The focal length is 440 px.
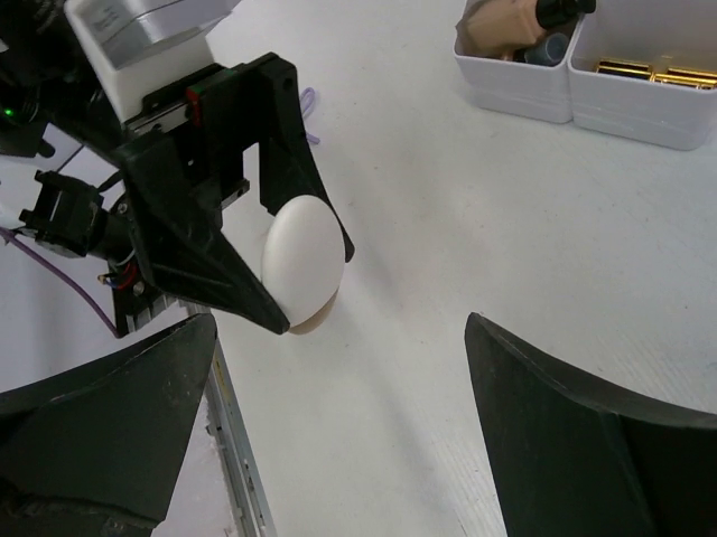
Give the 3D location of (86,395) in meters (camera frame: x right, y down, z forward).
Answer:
(-0.050, 0.022, 0.079)

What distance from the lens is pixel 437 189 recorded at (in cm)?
40.7

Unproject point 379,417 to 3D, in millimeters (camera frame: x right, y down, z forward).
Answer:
(17, 120, 367)

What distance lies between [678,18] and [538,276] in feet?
0.615

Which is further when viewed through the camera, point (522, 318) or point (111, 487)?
point (522, 318)

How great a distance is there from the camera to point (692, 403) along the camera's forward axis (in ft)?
0.893

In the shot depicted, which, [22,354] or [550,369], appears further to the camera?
[22,354]

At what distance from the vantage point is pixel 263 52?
0.606m

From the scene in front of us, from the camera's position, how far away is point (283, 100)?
0.788ft

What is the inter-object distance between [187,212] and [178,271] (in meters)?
0.046

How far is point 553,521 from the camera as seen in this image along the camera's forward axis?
85 mm

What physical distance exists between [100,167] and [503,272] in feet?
2.240

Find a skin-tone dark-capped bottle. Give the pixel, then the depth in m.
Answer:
[506,27], 0.315 m

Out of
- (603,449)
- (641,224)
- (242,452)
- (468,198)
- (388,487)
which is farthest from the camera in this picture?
(242,452)

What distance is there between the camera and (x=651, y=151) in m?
0.328

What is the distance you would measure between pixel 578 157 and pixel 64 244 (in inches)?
21.01

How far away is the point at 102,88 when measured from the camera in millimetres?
230

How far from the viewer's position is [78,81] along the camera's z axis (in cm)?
23.1

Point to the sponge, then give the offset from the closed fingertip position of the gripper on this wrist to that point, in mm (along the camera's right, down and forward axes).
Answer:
(300, 261), offset (-25, -24, 84)
